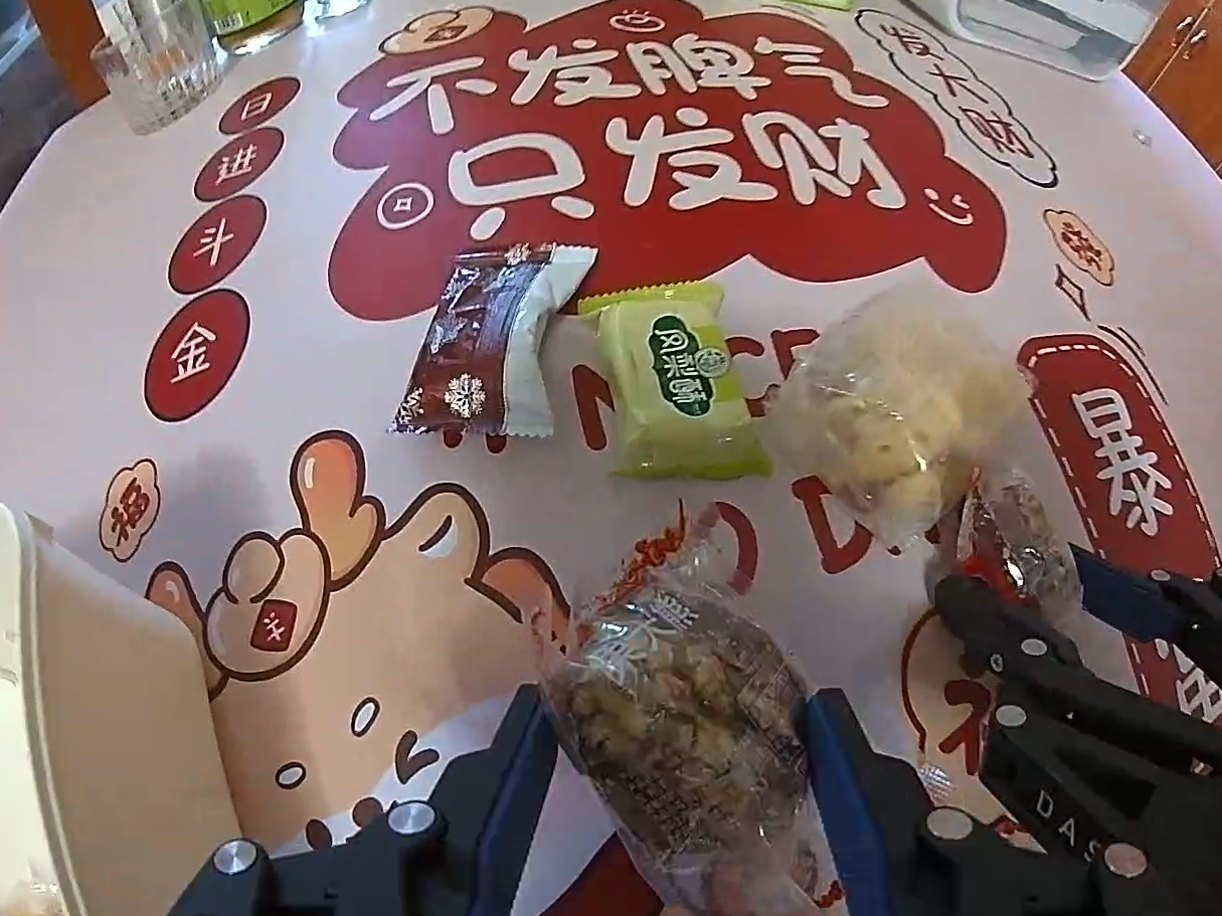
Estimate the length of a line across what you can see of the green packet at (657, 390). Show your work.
Physical size ≈ 3.9 cm
Endpoints: (613, 400), (736, 373)
Apparent size = √((736 - 613)² + (400 - 373)²) = 126 px
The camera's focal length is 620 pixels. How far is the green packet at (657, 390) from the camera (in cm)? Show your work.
Distance = focal length × physical size / apparent size = 620 × 3.9 / 126 = 19.2 cm
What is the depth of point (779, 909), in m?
0.116
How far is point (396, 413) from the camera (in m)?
0.176
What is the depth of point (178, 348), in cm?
18.3
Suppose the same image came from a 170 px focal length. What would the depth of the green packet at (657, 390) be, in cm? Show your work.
Distance = focal length × physical size / apparent size = 170 × 3.9 / 126 = 5.3 cm
